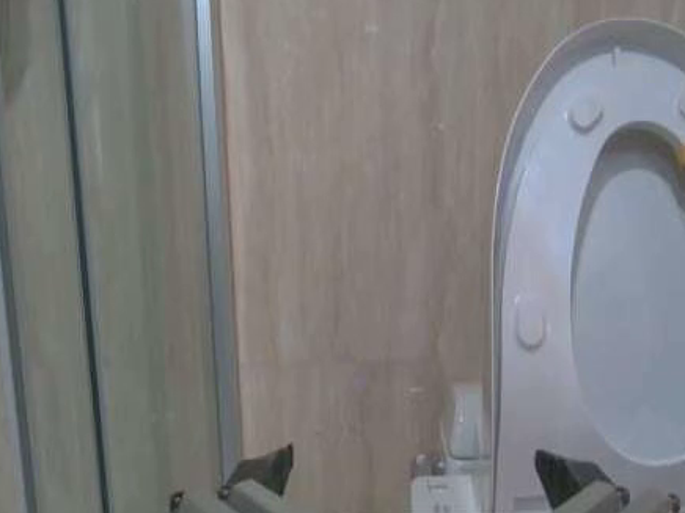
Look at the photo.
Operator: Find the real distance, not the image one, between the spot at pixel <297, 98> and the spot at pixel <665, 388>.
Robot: About 26.2 in.
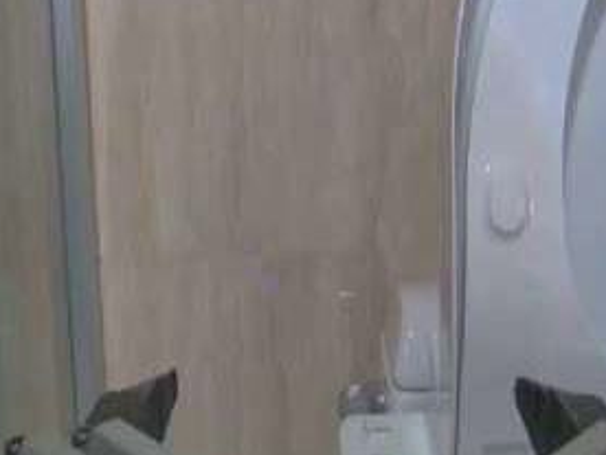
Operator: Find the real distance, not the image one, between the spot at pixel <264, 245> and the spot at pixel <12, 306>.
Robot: About 12.0 in.
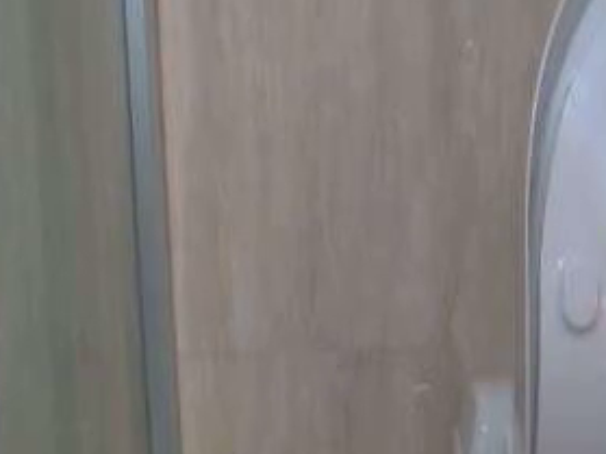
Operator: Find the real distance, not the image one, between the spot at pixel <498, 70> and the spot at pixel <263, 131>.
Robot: About 11.9 in.
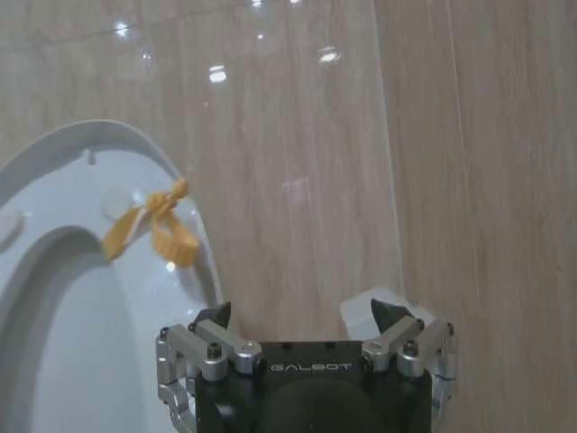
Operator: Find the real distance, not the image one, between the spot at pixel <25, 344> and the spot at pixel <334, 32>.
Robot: About 25.0 in.
